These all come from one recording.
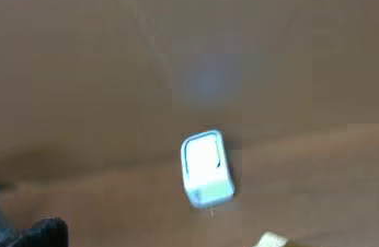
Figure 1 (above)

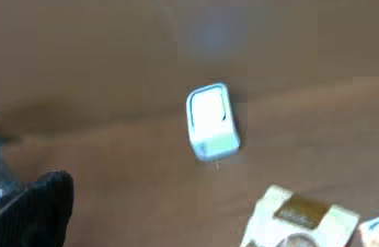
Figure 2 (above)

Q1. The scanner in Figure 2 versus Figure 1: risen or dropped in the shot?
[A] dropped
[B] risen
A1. B

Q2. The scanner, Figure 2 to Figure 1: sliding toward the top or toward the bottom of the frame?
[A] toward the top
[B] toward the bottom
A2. B

